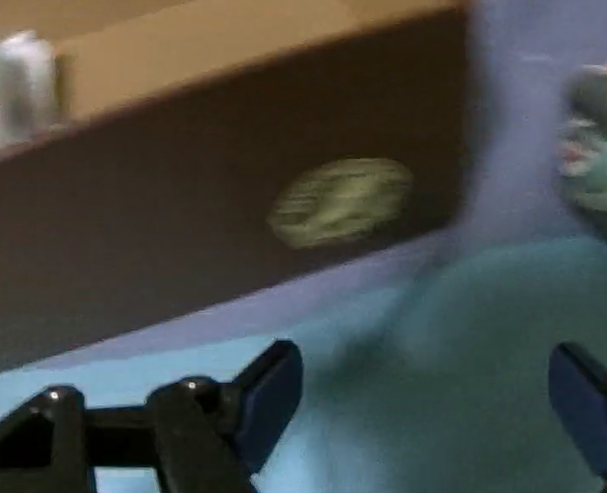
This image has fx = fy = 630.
<question>Does the gap between the lens and pixel x=374, y=1 exceed 49 centimeters? Return a boolean.</question>
<answer>false</answer>
<question>Need depth of pixel x=593, y=483 from the camera. (Unit: cm)</question>
<answer>19</answer>
<question>Check the photo: how much farther is pixel x=484, y=179 than pixel x=574, y=457? (Unit: cm)</question>
<answer>7</answer>
<question>Now determine: pixel x=389, y=19 or pixel x=604, y=72, which is farther from the camera?</question>
<answer>pixel x=604, y=72</answer>
<question>What's the range from the camera to pixel x=47, y=26? (Unit: cm)</question>
<answer>34</answer>
